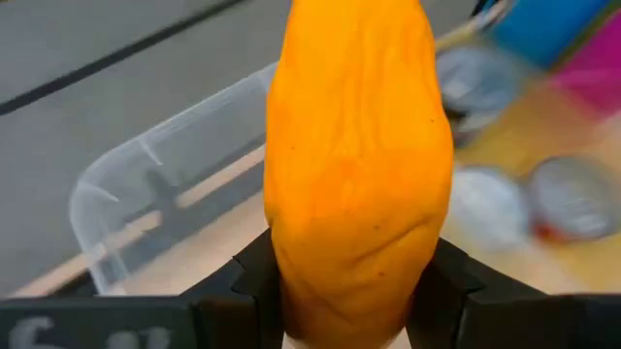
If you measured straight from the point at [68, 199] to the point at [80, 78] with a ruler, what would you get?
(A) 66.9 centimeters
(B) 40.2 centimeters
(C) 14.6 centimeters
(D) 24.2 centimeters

(A) 66.9 centimeters

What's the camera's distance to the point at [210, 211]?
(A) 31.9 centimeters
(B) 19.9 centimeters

(A) 31.9 centimeters

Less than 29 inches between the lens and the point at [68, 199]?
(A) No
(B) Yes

(A) No

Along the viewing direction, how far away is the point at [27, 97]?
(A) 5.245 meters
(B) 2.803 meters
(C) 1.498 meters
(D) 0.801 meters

(C) 1.498 meters

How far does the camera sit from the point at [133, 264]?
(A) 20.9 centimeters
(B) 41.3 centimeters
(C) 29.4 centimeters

(C) 29.4 centimeters

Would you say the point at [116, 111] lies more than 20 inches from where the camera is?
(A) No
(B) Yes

(B) Yes

